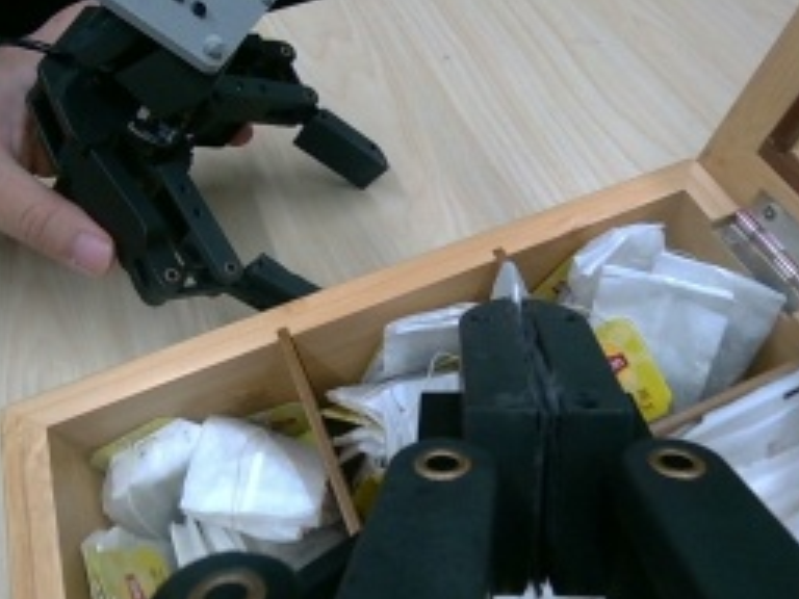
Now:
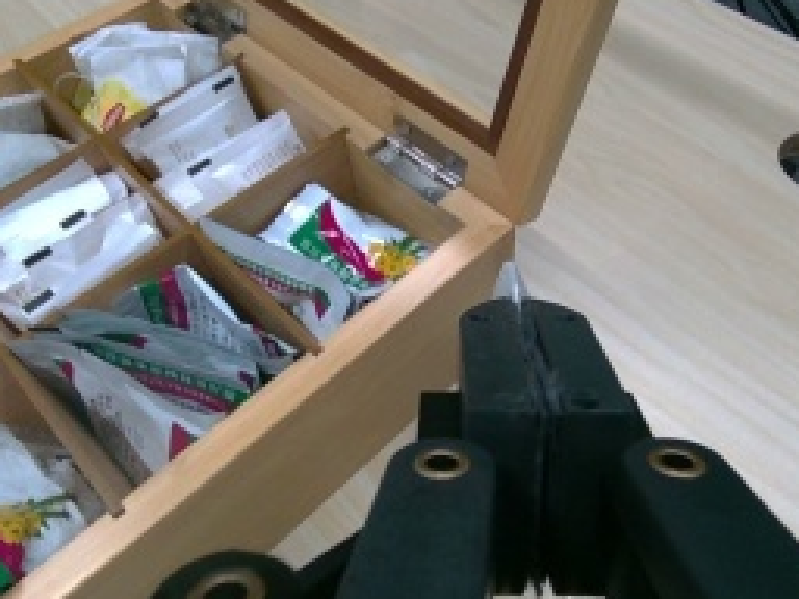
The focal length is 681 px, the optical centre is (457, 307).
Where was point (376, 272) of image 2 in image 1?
out of view
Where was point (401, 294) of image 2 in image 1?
out of view
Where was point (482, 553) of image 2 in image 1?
on the gripper
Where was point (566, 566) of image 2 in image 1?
on the gripper
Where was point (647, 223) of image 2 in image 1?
out of view
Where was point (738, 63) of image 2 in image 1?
out of view
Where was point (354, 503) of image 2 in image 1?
out of view
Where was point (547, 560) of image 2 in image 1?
on the gripper
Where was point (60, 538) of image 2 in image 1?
out of view
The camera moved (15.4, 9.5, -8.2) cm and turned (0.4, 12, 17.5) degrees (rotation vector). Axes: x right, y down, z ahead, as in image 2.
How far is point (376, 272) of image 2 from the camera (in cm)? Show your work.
In image 1: out of view, so can't triangulate
Depth ≈ 24.5 cm
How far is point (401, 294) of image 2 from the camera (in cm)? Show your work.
In image 1: out of view, so can't triangulate
Depth ≈ 21.9 cm
